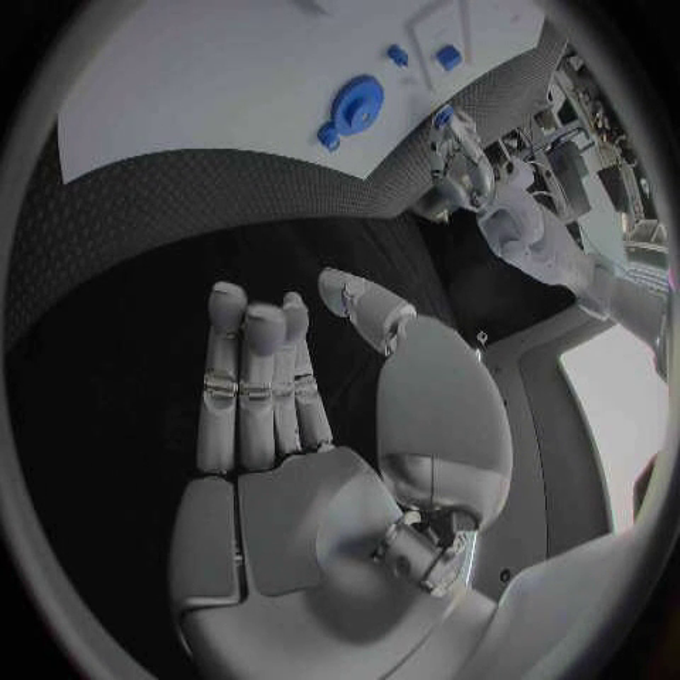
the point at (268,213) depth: 0.25 metres
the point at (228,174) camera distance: 0.15 metres
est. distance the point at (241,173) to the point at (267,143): 0.04 metres
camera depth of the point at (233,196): 0.18 metres
